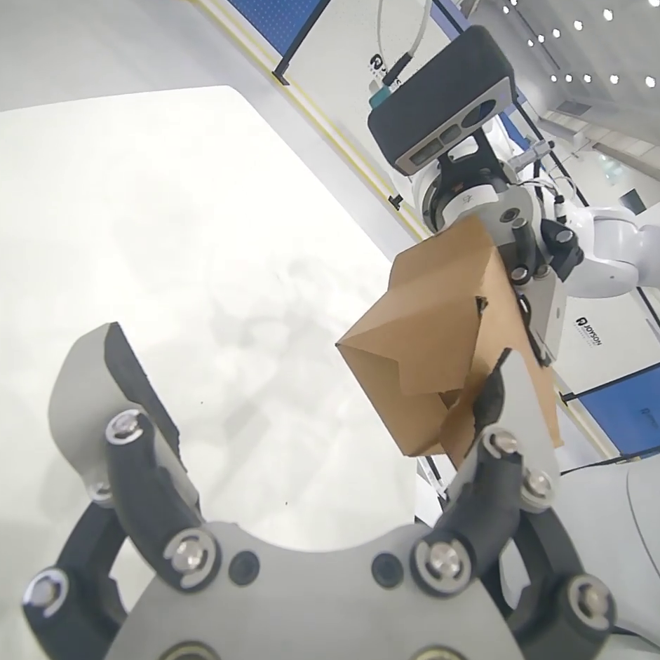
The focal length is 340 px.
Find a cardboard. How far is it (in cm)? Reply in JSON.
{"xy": [429, 343], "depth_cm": 14.7}
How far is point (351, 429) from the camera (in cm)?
40.2
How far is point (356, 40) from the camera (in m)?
2.433
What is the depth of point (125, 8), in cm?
170.3
